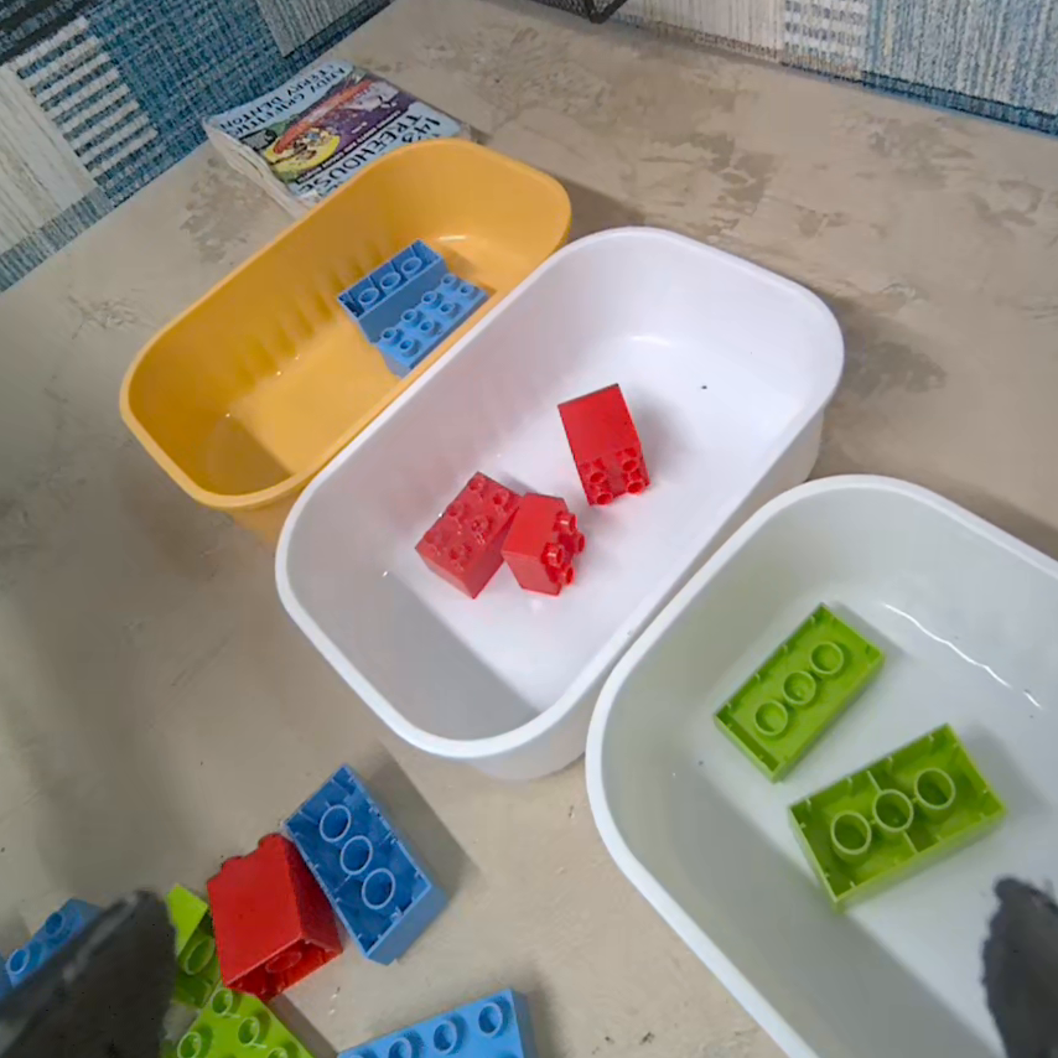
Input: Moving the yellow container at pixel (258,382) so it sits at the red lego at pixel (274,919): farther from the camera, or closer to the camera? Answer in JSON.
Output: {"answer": "closer"}
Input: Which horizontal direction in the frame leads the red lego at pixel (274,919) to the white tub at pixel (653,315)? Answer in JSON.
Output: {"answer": "right"}
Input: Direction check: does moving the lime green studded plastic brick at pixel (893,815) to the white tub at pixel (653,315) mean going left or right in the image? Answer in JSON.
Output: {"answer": "left"}
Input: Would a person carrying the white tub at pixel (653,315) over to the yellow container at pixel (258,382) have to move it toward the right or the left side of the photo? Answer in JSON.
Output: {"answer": "left"}
